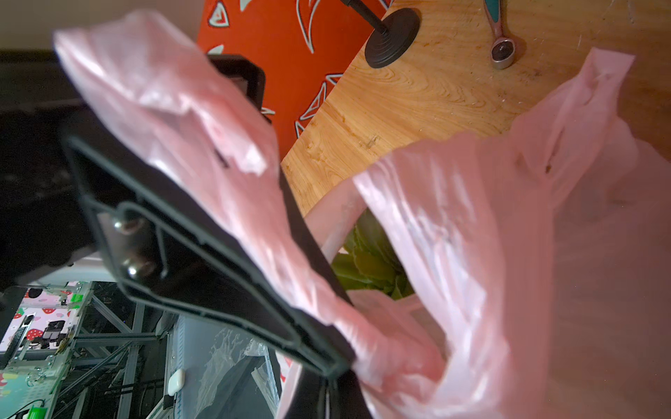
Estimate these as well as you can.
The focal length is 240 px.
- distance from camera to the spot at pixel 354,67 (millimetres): 545
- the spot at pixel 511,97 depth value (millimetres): 291
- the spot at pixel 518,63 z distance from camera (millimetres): 298
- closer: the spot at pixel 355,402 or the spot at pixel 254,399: spot at pixel 355,402
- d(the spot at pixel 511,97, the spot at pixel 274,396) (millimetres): 539
